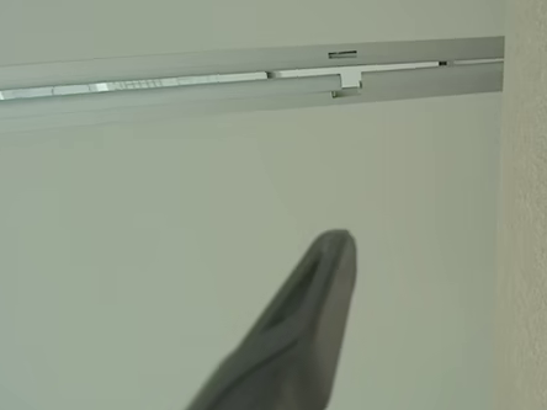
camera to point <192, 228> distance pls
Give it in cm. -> 87.7
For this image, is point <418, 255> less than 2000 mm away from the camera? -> yep
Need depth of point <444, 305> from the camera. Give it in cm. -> 96.3
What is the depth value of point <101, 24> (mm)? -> 757
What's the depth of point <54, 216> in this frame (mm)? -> 866
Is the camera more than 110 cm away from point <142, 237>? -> nope
